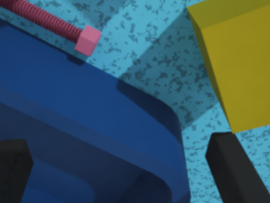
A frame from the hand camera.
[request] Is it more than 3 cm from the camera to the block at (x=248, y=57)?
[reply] Yep
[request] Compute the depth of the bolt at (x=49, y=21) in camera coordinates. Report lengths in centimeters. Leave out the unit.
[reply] 9.6
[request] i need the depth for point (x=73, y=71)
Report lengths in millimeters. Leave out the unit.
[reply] 104
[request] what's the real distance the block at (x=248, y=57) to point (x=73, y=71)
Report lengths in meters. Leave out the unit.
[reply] 0.073
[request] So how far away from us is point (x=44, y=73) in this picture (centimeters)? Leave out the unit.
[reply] 9.2
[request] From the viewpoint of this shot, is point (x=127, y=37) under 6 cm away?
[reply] Nope
